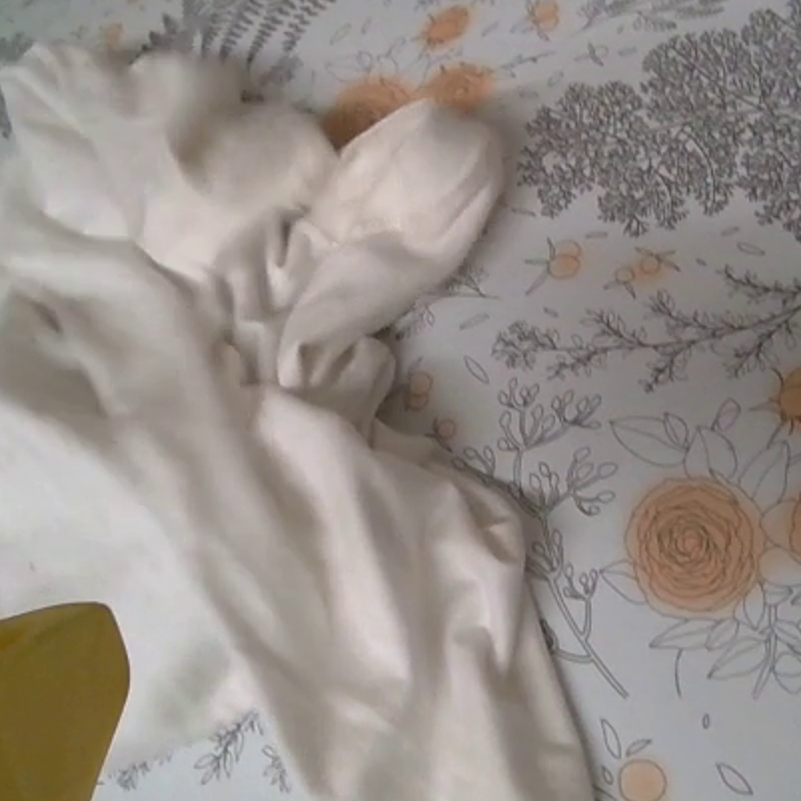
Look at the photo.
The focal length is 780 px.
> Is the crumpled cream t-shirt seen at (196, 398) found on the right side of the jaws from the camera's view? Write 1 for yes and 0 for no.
0
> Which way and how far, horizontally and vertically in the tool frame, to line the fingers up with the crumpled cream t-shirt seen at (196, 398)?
10.2 centimetres to the left; 5.7 centimetres down
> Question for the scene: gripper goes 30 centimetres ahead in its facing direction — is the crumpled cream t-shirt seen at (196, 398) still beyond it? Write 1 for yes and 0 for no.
0
